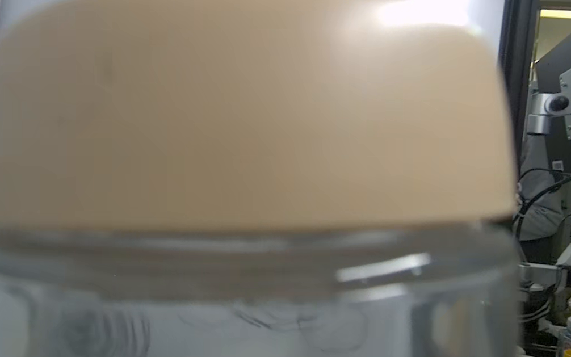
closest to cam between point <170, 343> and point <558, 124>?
point <170, 343>
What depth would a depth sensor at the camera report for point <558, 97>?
70.6 cm
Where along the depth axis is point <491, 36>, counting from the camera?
73.6 cm
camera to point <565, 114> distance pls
72.7 cm
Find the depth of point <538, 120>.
72.1 cm
